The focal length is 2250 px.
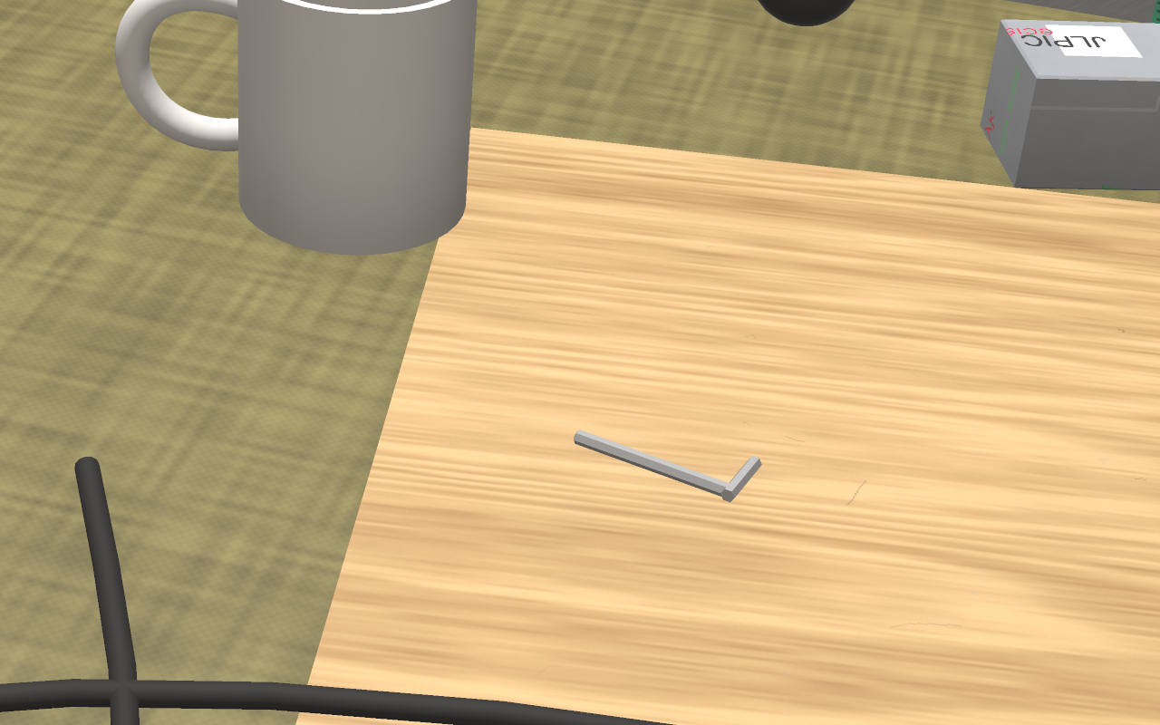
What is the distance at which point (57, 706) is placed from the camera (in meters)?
0.490

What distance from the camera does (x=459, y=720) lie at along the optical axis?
49.5 centimetres

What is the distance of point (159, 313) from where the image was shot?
63.3cm

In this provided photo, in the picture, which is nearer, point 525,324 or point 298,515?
point 298,515

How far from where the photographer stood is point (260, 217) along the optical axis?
0.672 meters

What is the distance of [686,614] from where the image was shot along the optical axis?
0.537 meters

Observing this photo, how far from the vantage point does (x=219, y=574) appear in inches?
21.17

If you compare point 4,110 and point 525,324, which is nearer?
point 525,324

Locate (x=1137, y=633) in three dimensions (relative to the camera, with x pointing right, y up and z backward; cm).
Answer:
(13.5, -6.5, -54.4)

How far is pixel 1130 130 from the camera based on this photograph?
726 mm

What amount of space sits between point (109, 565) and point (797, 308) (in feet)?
0.748

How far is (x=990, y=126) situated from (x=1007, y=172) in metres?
0.025

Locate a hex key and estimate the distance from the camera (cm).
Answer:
[671, 468], 58.1 cm

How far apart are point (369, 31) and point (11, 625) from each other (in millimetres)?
202

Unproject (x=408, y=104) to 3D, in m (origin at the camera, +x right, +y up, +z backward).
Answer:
(-0.049, 0.074, -0.644)

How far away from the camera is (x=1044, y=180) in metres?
0.733

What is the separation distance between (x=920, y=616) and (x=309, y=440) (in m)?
0.164

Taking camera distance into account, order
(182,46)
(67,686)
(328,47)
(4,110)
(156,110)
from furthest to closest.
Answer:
(182,46) → (4,110) → (156,110) → (328,47) → (67,686)
